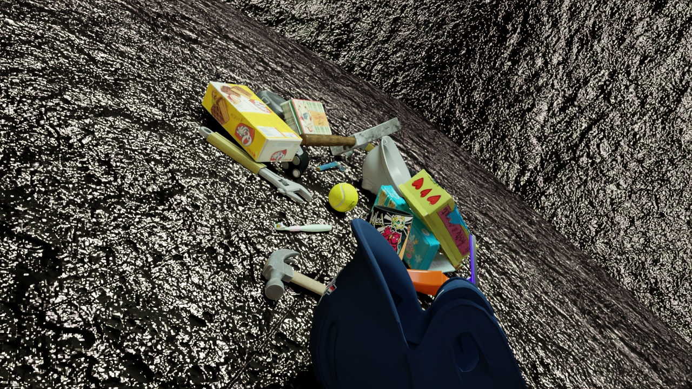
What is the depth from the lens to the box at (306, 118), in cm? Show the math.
Opposite edges: (280, 103), (331, 134)
True size parallel to the image plane ~ 17.0 cm
Size in the image = sqrt((331 - 280)**2 + (134 - 103)**2) = 60 px
Focal length ~ 500 px
Distance from the camera = focal length * true size / size in the image = 500 * 17.0 / 60 = 141.7 cm
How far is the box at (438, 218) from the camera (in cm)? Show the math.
Opposite edges: (412, 177), (469, 254)
True size parallel to the image plane ~ 21.8 cm
Size in the image = sqrt((469 - 412)**2 + (254 - 177)**2) = 96 px
Distance from the camera = focal length * true size / size in the image = 500 * 21.8 / 96 = 113.5 cm
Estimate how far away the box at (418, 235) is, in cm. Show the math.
Opposite edges: (382, 185), (433, 270)
True size parallel to the image plane ~ 23.0 cm
Size in the image = sqrt((433 - 382)**2 + (270 - 185)**2) = 99 px
Distance from the camera = focal length * true size / size in the image = 500 * 23.0 / 99 = 116.2 cm
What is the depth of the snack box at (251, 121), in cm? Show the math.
Opposite edges: (209, 82), (291, 161)
True size parallel to the image plane ~ 25.3 cm
Size in the image = sqrt((291 - 209)**2 + (161 - 82)**2) = 114 px
Distance from the camera = focal length * true size / size in the image = 500 * 25.3 / 114 = 111.0 cm
